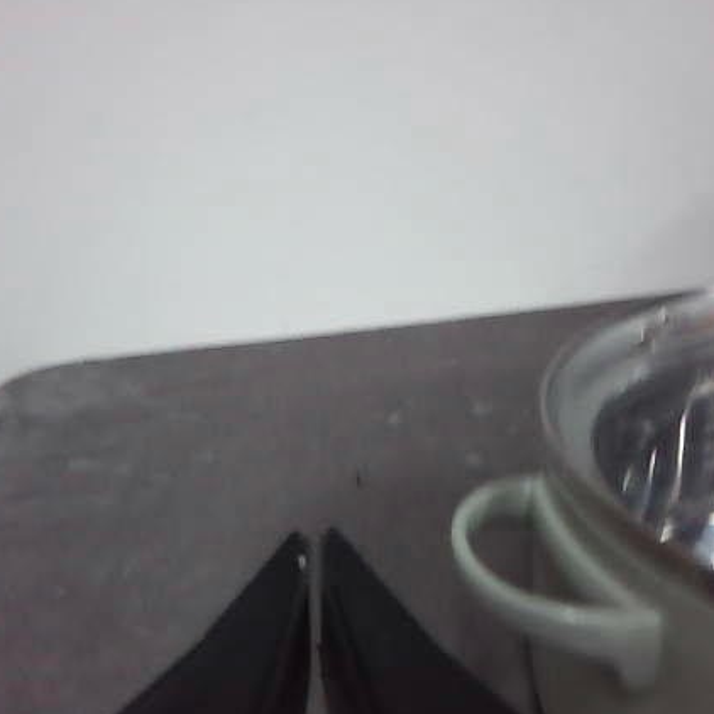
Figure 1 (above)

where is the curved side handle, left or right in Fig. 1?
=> right
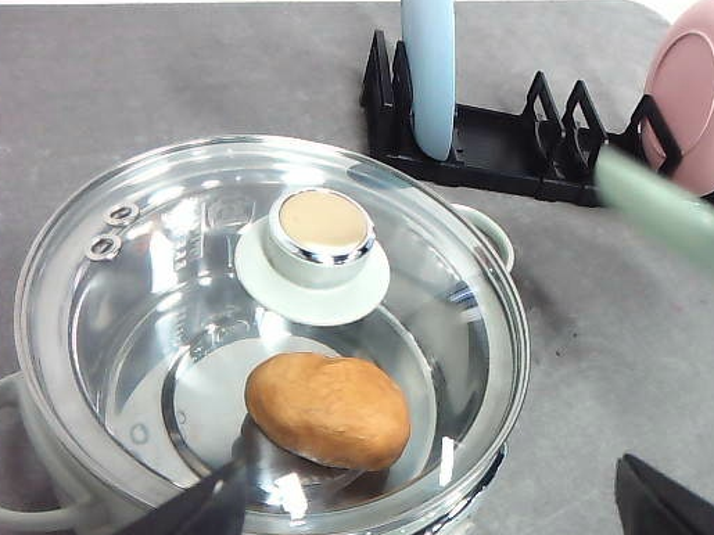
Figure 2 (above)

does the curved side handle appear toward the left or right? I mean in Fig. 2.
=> right
